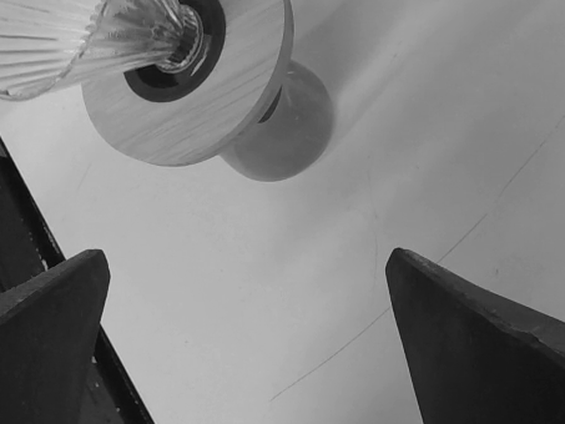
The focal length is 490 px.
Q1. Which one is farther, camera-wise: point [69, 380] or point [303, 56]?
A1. Point [303, 56]

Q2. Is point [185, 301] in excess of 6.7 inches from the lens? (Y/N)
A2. Y

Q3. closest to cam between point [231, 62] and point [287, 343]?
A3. Point [231, 62]

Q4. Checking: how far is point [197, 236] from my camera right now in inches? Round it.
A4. 15 inches

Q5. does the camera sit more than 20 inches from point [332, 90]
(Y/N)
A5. N

